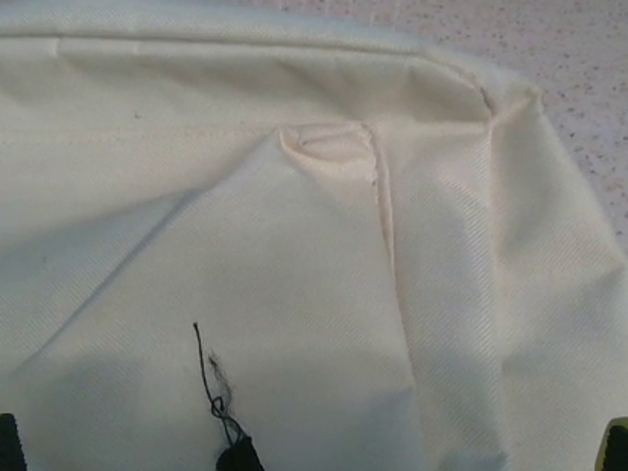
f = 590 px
### Give me the depth of the bag at (190, 216). Roughly is fine.
That's 0.19 metres.

### The surface at (551, 107) — depth? Roughly is fine.
It's 0.32 metres away.

### Measure how far the bag at (190, 216) and the surface at (536, 369) are from each other. Roughly is fine.
Best guess: 0.11 metres.

### How far does the camera sit from the surface at (536, 369)? Roughly is fine.
It's about 0.17 metres away.

### Would you say the surface at (510, 260) sits under 0.3 metres away from the camera?
yep

### Which one's further back, the surface at (423, 234) or the surface at (123, 450)?
It would be the surface at (423, 234).

